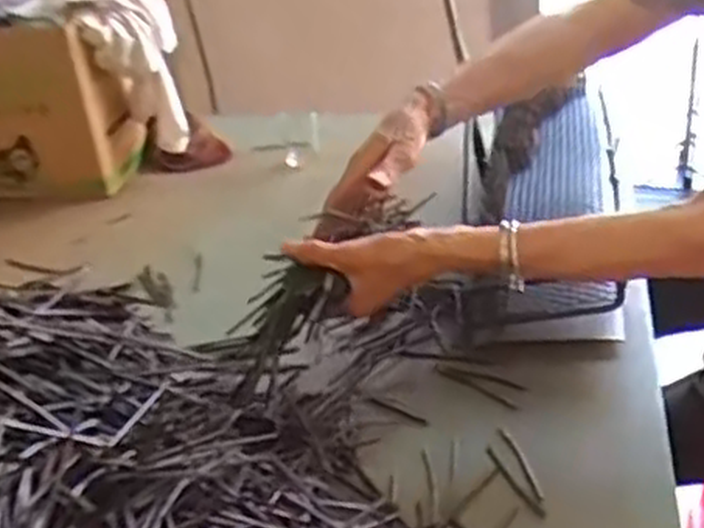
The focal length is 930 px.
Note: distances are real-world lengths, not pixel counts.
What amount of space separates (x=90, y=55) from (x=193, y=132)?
213 mm

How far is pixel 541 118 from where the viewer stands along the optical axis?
117.2 centimetres

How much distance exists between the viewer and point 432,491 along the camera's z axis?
73.8 centimetres

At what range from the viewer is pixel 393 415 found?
0.823 meters

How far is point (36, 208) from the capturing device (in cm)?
140.9

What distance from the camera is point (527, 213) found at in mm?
1070

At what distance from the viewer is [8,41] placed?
1313 millimetres

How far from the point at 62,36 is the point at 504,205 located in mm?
650

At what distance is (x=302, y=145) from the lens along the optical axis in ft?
5.103

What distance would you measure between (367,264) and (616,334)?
27.2cm

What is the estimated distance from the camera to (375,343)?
0.943m

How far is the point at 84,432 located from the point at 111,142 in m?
0.854

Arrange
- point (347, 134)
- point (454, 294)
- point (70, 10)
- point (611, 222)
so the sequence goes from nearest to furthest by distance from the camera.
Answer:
point (611, 222) → point (454, 294) → point (70, 10) → point (347, 134)

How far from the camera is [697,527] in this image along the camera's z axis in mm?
1318

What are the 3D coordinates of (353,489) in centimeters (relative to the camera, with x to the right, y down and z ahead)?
(0.2, 18.2, 75.0)

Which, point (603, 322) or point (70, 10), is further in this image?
point (70, 10)

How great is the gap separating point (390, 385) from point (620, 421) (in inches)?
8.40

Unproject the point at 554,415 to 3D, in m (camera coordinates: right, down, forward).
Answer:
(0.178, 0.134, 0.803)

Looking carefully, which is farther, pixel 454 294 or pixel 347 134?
pixel 347 134

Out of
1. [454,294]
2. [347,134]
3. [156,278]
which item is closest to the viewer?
[454,294]

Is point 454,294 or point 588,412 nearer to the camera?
point 588,412

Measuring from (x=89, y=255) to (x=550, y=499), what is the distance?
2.485ft

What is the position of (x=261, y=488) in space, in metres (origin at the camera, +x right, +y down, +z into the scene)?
(-0.064, 0.164, 0.689)
